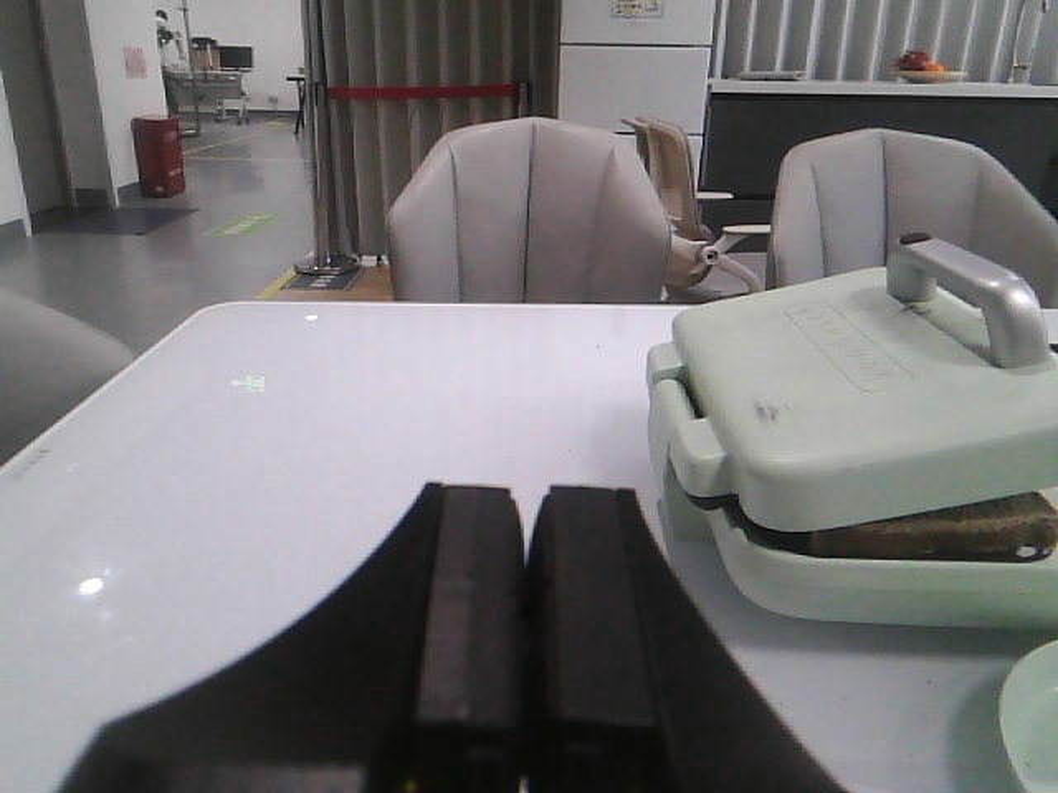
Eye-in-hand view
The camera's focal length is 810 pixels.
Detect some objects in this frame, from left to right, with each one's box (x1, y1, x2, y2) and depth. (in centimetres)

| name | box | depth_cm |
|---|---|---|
| beige upholstered chair | [0, 291, 132, 463] | 71.0 |
| beige upholstered chair | [388, 117, 671, 302] | 149.4 |
| beige upholstered chair | [769, 129, 1058, 307] | 137.1 |

